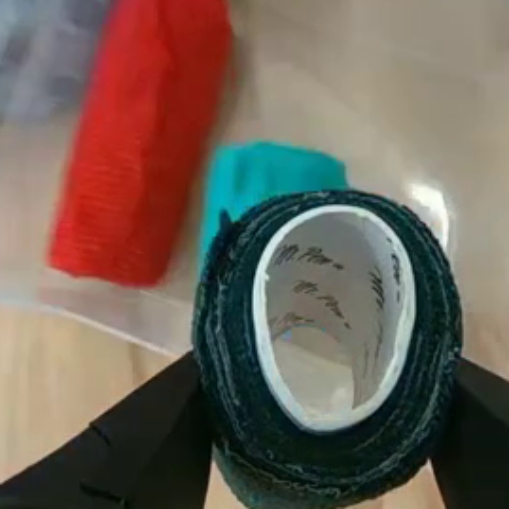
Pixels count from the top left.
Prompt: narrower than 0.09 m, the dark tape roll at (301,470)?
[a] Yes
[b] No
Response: a

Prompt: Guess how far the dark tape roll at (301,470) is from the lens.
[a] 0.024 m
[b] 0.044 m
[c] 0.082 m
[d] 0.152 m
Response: c

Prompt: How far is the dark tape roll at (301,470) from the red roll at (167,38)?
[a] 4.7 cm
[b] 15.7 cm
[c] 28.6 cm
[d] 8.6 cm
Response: b

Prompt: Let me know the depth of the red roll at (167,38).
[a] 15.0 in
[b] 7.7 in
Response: b

